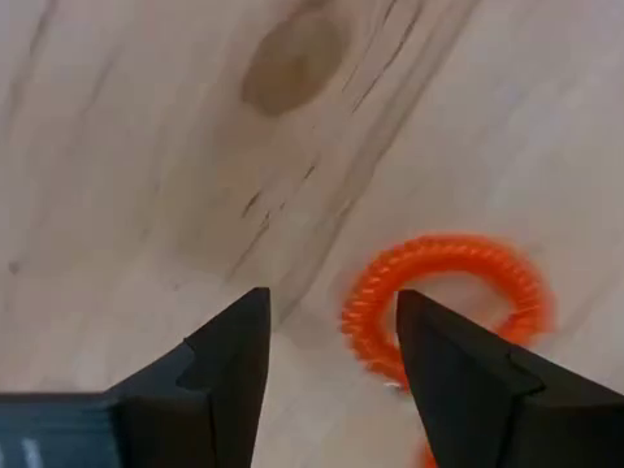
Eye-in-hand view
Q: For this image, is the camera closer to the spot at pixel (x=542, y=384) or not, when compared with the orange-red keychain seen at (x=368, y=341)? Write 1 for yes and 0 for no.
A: 1
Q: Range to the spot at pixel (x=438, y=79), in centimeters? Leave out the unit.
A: 10.1
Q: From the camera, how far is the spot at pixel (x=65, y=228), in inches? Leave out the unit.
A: 4.0
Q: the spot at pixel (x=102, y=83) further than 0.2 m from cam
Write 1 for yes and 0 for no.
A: 0
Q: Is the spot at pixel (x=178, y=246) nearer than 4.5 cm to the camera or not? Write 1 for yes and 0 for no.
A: 0
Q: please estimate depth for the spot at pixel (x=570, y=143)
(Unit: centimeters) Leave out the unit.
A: 11.1
